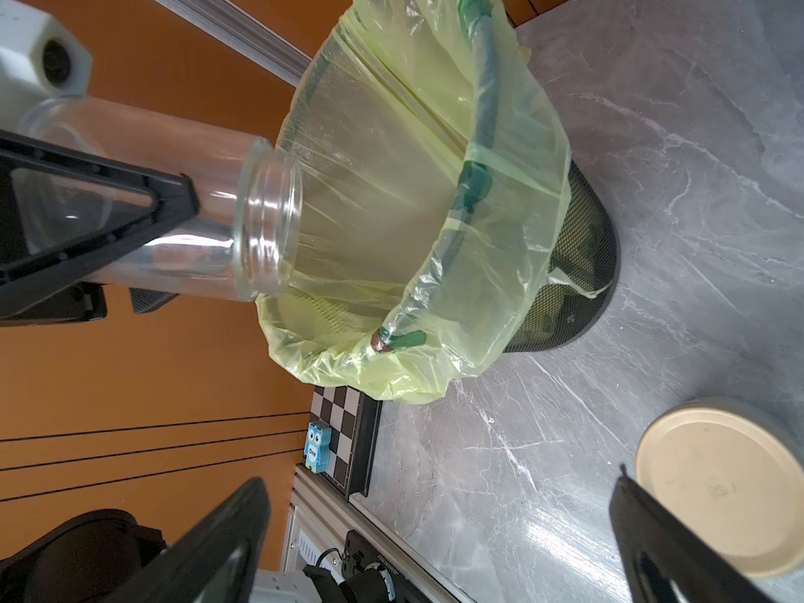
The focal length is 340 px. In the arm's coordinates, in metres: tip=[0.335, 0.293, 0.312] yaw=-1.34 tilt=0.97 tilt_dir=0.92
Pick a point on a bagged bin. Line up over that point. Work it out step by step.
Bagged bin: pixel (424, 133)
Where the gripper would land: (668, 421)
Error right in the image ≈ -0.117 m
Error up in the image ≈ 0.227 m
Image right, in the arm's axes = (cos(yaw), sin(yaw)) = (cos(-1.34), sin(-1.34)) = (0.229, -0.973)
Image up, in the arm's axes = (-sin(yaw), cos(yaw)) = (0.973, 0.229)
Move = error right * image right + error up * image up = -0.117 * (0.229, -0.973) + 0.227 * (0.973, 0.229) = (0.194, 0.166) m
Goal = tip + move = (0.335, 0.293) + (0.194, 0.166) = (0.529, 0.459) m
Distance to move = sqrt(0.194^2 + 0.166^2) = 0.255 m
Lined up to begin with (within 0.02 m)? 0.255 >= 0.02, so no
